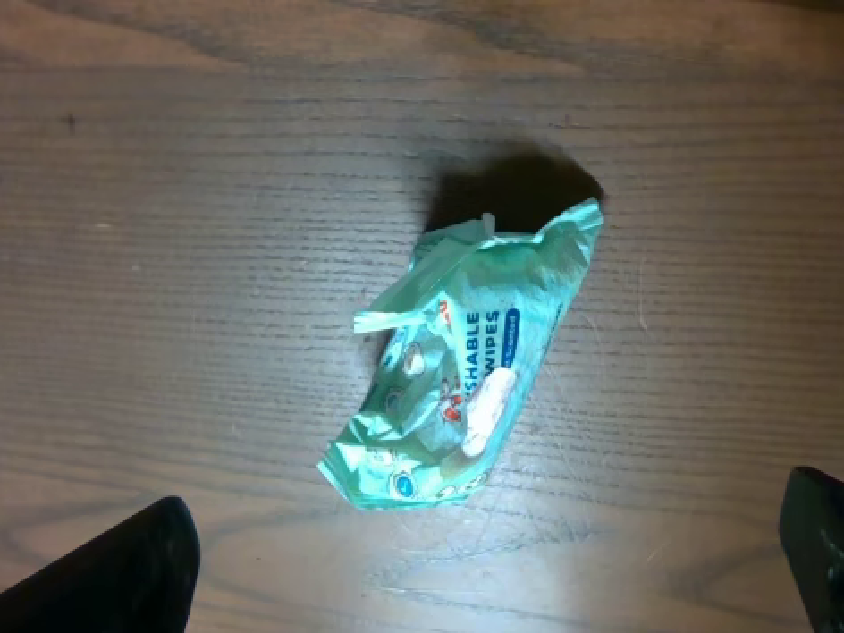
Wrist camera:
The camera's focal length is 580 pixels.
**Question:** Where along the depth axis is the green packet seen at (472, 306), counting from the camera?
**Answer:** The green packet sits about 15.5 cm away.

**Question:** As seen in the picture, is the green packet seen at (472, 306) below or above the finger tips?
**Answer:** In the picture, the green packet seen at (472, 306) is above the finger tips.

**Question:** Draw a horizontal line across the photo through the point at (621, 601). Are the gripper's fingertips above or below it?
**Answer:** In the photo, the gripper's fingertips are above the point at (621, 601).

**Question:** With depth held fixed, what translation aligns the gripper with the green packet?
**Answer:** Needs 0.0 cm right and 1.0 cm up to point at the green packet.

